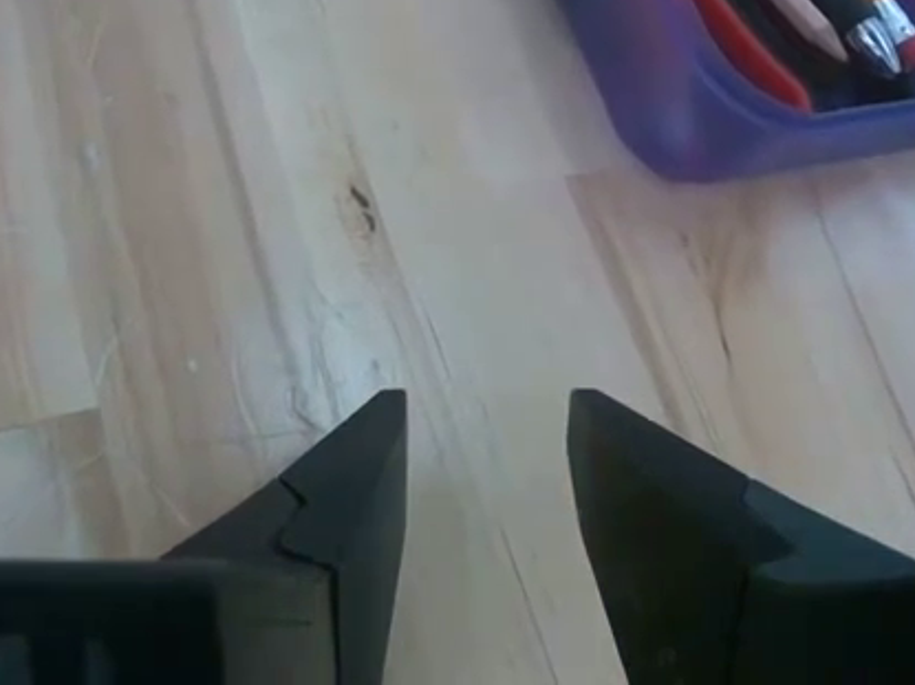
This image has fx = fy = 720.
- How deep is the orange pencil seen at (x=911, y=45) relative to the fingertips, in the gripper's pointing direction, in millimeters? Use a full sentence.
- The along-axis distance from the fingertips to the orange pencil seen at (x=911, y=45) works out to 104 millimeters.
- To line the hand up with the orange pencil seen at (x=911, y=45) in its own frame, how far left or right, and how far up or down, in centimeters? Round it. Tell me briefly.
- Move 12 centimeters right and 5 centimeters up.
